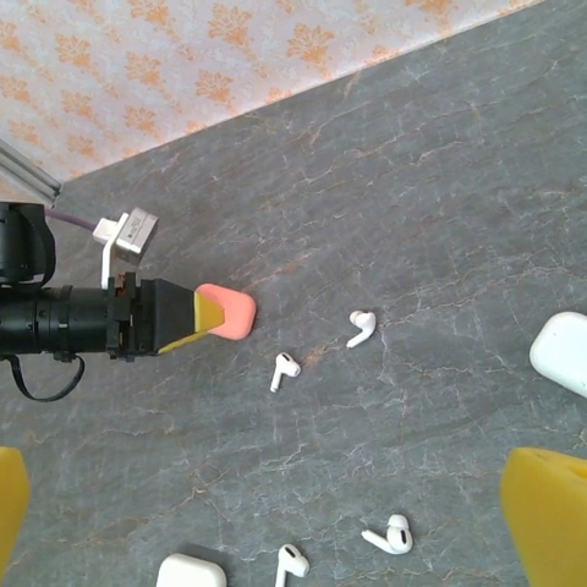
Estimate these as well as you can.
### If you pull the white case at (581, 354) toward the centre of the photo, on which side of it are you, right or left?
left

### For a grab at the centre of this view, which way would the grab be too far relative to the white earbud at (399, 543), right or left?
left

